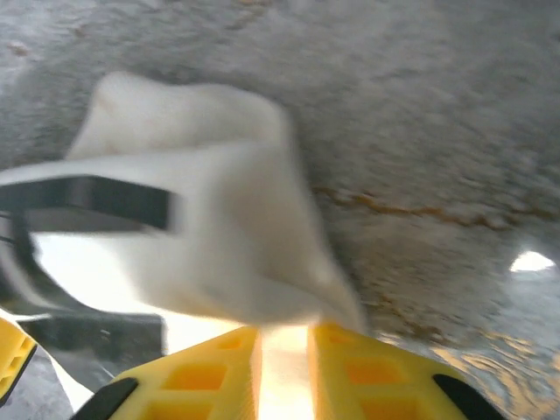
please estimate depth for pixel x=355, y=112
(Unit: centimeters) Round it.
6 centimeters
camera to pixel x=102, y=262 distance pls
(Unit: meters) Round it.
0.08 meters
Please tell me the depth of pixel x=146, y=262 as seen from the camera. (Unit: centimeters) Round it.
8 centimeters
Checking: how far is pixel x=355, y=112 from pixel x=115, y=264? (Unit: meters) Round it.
0.07 meters
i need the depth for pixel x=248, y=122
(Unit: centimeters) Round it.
7 centimeters
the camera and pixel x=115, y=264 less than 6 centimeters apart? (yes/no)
no
